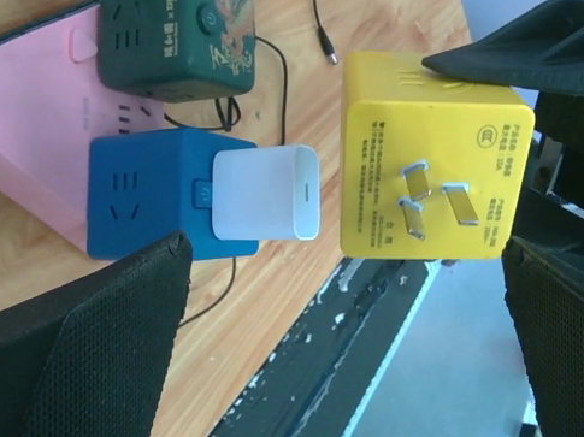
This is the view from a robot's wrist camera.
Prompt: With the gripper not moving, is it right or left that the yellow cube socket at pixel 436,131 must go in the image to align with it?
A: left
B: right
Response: A

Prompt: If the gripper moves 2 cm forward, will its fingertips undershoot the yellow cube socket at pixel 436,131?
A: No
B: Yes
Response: B

